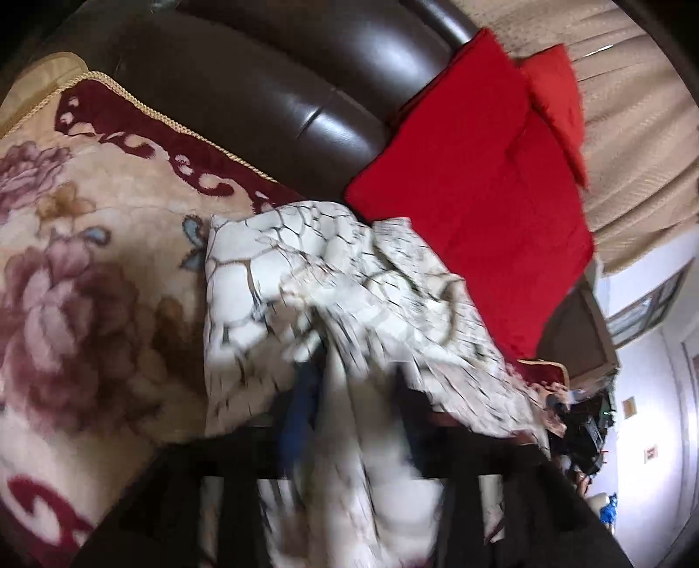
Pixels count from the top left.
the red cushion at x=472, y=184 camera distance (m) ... 0.396
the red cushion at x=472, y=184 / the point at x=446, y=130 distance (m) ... 0.110
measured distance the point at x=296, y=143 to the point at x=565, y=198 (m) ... 0.686
